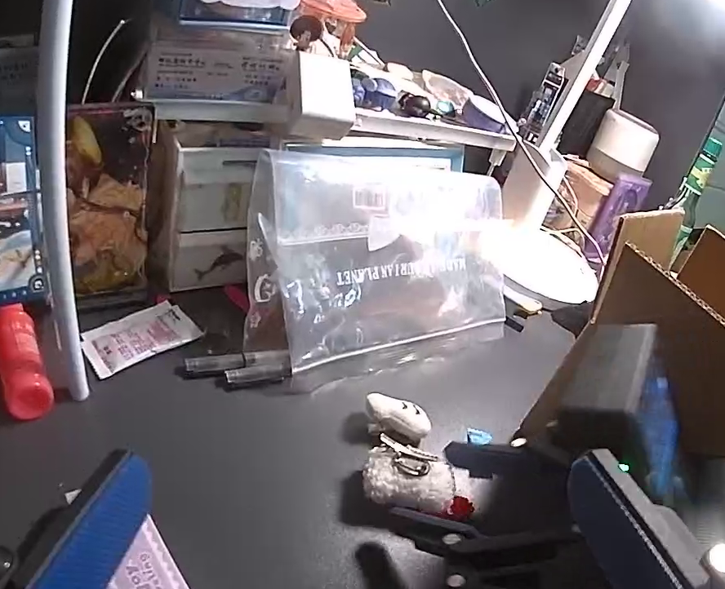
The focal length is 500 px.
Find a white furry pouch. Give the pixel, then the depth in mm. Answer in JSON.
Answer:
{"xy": [404, 478], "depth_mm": 274}

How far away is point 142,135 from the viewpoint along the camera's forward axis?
29.8 centimetres

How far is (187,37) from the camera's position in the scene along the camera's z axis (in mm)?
280

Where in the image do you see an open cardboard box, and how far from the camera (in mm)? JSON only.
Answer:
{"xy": [714, 343], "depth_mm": 211}

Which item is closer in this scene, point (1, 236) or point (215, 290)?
point (1, 236)

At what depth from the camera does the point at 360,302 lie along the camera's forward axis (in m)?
0.365

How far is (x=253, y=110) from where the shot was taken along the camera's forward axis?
333 millimetres

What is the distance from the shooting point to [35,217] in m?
0.240

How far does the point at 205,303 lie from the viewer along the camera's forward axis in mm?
387

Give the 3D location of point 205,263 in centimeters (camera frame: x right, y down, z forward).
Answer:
(-12.5, -2.5, 38.6)

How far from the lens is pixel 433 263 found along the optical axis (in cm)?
40.7

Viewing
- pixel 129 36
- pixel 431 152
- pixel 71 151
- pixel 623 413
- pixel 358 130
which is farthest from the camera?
pixel 431 152

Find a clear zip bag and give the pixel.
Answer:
[380, 262]

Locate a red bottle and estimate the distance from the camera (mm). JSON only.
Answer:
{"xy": [20, 360], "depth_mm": 252}

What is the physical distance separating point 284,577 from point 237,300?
229mm

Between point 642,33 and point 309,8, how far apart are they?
57.2 cm

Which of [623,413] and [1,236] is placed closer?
[623,413]

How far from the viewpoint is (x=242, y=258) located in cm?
40.2

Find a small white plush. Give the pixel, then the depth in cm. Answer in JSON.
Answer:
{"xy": [398, 414], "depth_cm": 31.9}

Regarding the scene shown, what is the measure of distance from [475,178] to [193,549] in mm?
362

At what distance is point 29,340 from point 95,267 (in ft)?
0.276

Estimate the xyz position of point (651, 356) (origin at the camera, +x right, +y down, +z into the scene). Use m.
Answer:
(0.117, 0.024, 0.177)
